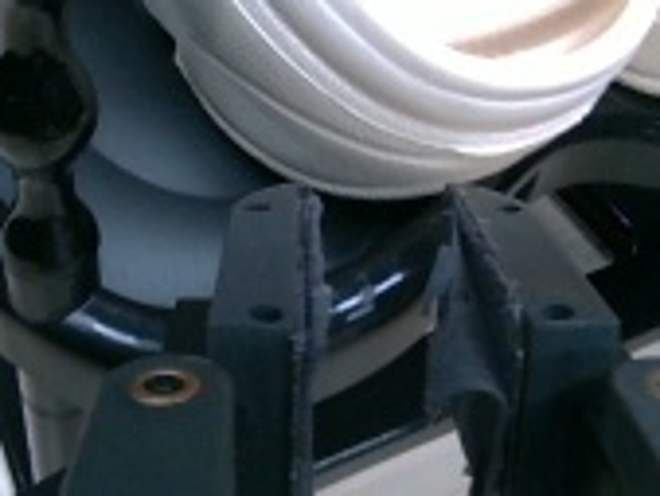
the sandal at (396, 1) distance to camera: 5.4 inches
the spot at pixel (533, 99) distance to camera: 5.6 inches
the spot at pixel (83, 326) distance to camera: 5.6 inches
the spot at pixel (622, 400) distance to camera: 2.9 inches
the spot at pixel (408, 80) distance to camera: 5.4 inches
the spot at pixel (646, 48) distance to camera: 7.5 inches
